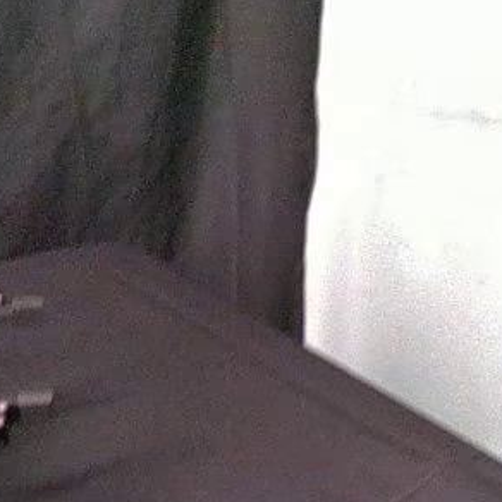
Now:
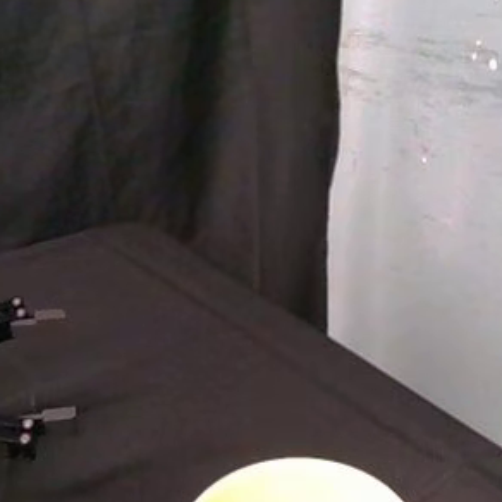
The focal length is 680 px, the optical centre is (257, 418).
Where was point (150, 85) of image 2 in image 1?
[132, 104]
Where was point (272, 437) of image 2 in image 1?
[253, 439]
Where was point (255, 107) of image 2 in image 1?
[235, 130]
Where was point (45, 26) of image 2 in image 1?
[30, 42]
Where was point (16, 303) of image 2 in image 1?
out of view
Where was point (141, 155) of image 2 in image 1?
[122, 174]
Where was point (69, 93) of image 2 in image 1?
[52, 109]
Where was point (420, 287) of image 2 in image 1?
[397, 310]
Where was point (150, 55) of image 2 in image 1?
[133, 76]
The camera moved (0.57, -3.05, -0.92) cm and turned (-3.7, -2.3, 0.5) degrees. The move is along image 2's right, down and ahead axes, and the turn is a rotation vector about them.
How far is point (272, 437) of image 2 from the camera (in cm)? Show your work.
Same point in image 1: (253, 439)
Lens distortion: small
With the camera's turn undone = (253, 439) rotated by (3.7, 2.3, -0.5) degrees = (280, 395)
Parallax in y = 395 − 437 = -42 px
Pixels from centre = 395 − 418 = -23 px
Depth = (focal length × move down − pixels from centre × move ahead) / parallax = (680 × (-3.05) − (-23) × (-0.92)) / (-42) = (-2074 − 21.16) / (-42) = -2095.16 / (-42) = 49.9 cm
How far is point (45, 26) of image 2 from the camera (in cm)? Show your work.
Same point in image 1: (30, 42)
Lens distortion: too large to triangulate
Depth by eye ≈ 68.6 cm
